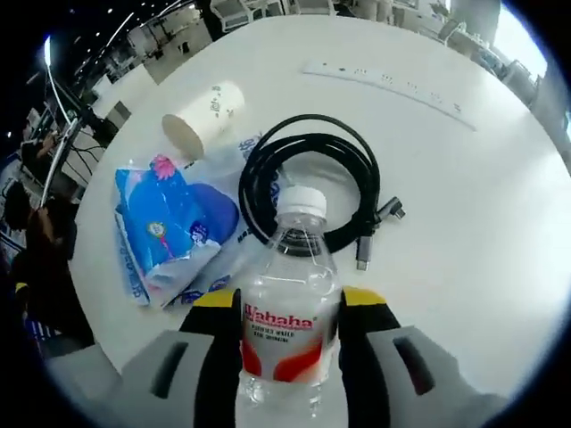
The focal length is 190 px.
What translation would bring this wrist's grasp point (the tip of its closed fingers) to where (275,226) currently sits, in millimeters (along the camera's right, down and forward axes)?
(-21, -44, 5)

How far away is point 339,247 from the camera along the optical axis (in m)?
0.131

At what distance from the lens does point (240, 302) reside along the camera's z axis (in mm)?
89

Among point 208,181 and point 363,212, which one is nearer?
point 363,212

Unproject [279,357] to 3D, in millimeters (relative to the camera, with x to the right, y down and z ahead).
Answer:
(-4, 72, 72)

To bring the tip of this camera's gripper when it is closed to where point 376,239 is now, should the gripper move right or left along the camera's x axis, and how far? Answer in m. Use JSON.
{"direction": "right", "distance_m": 0.057}

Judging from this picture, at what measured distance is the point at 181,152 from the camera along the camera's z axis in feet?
0.674

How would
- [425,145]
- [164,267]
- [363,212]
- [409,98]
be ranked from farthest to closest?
[409,98] → [425,145] → [363,212] → [164,267]

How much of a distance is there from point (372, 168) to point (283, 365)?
14.6 centimetres

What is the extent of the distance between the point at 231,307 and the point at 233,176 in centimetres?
11.3

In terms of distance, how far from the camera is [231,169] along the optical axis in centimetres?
16.1

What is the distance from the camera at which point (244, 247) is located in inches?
5.53

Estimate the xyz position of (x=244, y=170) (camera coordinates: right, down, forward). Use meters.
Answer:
(-0.036, -0.033, 0.150)

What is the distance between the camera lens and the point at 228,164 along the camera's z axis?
0.164 meters

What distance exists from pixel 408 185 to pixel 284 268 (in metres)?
0.132

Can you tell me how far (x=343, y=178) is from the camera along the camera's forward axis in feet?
0.509

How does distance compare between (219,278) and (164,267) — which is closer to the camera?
(164,267)

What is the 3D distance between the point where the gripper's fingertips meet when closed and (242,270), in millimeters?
48

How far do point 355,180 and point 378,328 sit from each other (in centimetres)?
11.0

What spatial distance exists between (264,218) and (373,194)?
8.2 centimetres

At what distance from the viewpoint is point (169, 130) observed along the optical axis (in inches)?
6.19

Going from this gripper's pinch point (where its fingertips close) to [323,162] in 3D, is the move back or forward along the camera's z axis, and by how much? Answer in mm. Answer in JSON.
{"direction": "forward", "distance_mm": 36}

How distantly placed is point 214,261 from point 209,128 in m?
0.119

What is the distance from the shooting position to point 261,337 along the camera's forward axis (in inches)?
3.00

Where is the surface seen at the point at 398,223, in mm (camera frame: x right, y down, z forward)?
(89, 10, 134)

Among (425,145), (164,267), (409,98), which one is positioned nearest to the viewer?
(164,267)
